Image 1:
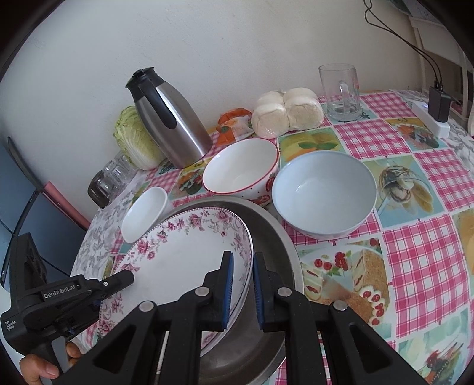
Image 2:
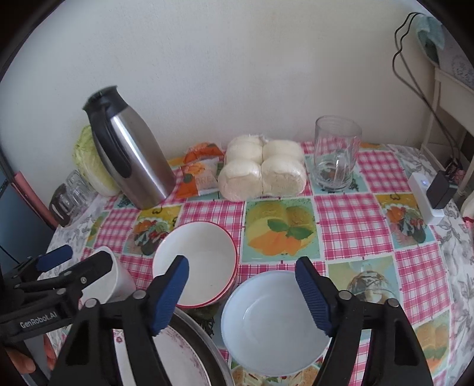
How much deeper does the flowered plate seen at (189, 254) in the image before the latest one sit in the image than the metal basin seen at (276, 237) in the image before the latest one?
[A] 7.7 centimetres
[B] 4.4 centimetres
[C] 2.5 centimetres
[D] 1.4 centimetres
B
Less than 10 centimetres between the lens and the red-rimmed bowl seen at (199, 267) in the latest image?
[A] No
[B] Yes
A
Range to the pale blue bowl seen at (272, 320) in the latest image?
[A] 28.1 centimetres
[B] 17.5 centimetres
B
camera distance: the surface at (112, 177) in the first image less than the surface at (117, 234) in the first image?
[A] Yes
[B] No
B
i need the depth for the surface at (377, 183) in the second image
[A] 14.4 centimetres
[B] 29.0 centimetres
B
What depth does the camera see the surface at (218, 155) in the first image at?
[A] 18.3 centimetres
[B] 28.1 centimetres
B
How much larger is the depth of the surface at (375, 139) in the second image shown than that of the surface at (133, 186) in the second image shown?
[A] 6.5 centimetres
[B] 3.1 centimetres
A
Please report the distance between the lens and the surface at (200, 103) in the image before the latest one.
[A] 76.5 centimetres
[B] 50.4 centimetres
B
